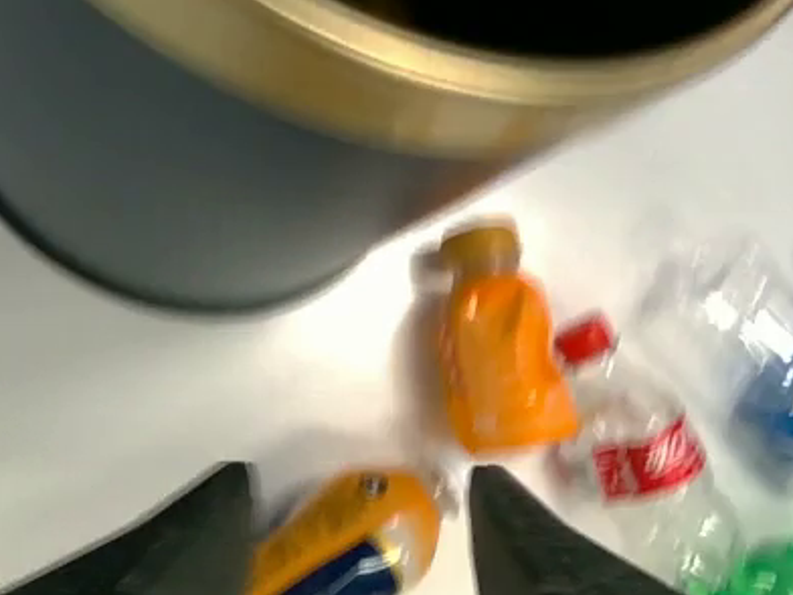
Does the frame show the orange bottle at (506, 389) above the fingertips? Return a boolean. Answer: true
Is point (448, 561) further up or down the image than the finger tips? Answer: down
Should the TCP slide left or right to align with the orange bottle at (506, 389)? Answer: right
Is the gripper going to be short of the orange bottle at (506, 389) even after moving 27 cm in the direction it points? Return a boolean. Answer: false
